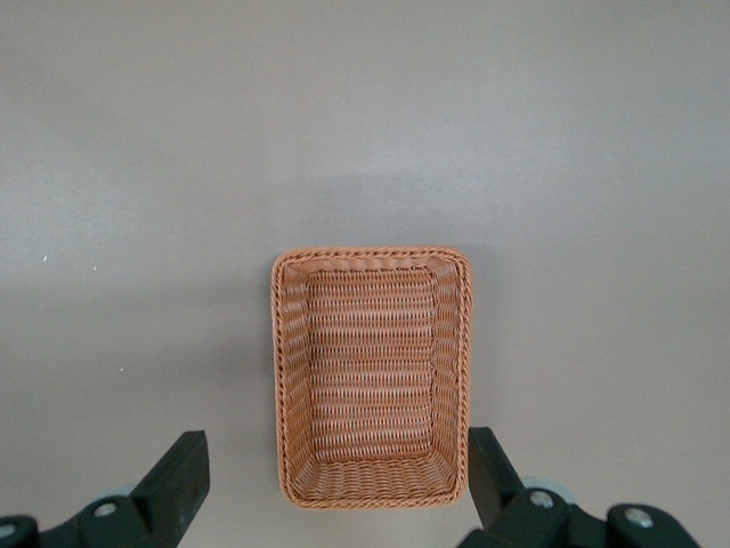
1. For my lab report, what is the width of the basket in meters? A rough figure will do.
~0.24 m
